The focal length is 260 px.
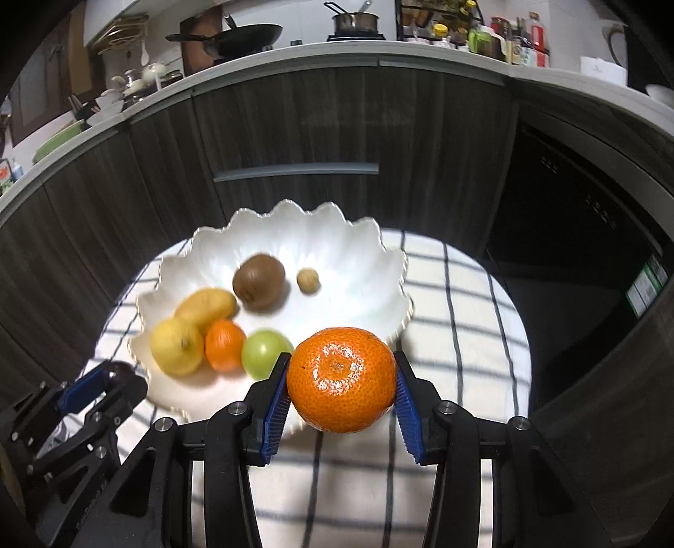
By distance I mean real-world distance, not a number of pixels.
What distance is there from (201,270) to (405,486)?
0.33 meters

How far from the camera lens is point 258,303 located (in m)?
0.26

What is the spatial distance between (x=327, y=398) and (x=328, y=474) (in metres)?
0.14

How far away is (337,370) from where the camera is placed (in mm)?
91

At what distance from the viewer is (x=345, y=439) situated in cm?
19.5

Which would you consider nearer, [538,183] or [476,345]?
[476,345]

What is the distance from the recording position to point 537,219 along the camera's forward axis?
48.5 centimetres

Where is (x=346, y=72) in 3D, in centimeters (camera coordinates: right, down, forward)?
(1.6, -58.5, 51.5)

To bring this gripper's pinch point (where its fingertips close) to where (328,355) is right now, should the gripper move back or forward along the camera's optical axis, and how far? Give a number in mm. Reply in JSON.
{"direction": "back", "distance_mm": 35}

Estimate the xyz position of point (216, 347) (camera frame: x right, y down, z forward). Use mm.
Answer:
(-113, 52, 213)

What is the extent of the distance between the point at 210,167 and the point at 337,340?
93.7 cm

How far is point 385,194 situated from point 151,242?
1.01 meters

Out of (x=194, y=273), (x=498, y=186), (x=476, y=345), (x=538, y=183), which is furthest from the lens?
(x=498, y=186)

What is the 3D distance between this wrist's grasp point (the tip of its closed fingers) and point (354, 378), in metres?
0.04

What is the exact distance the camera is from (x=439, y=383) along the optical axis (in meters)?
0.22

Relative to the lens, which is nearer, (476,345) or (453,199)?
(476,345)

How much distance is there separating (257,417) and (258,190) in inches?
35.04

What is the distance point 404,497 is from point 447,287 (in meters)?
0.24

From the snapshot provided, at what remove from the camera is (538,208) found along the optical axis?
0.47m

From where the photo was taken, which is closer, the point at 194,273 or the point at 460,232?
the point at 194,273

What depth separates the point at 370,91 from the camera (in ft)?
1.80

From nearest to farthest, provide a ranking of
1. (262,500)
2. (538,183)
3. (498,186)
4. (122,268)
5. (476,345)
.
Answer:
(262,500), (476,345), (538,183), (498,186), (122,268)

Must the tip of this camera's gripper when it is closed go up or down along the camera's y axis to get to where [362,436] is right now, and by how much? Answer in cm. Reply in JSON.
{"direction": "down", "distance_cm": 8.7}

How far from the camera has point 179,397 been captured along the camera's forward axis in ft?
0.59

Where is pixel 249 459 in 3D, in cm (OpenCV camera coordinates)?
(-2.5, 4.7, 5.8)

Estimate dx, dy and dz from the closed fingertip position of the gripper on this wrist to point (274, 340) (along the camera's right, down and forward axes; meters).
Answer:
(-0.056, 0.005, 0.078)

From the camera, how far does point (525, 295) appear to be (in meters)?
0.66
